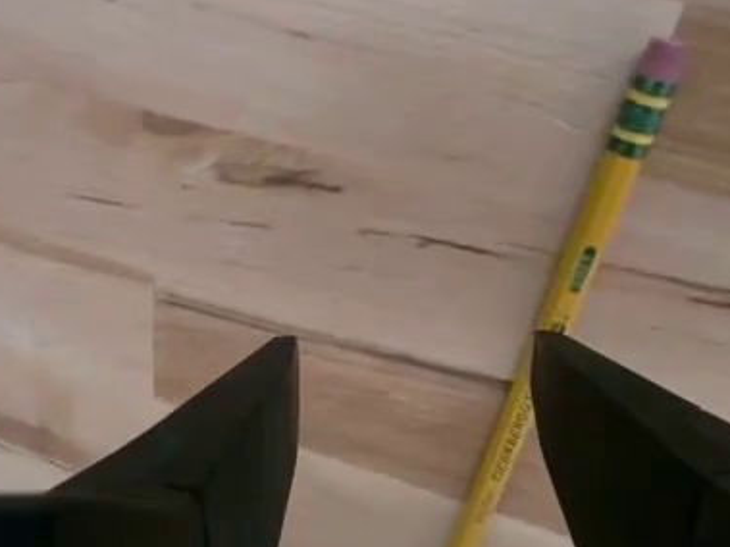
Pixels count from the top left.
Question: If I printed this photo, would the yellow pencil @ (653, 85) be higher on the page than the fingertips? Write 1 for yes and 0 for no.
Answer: 1

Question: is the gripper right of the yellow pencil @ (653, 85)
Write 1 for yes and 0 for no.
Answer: 0

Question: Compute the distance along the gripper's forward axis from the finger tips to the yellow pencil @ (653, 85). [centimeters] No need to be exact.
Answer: about 2 cm

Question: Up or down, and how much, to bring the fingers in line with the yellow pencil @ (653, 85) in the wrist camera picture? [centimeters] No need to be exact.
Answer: up: 4 cm

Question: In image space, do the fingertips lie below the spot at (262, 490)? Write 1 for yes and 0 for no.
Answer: 0

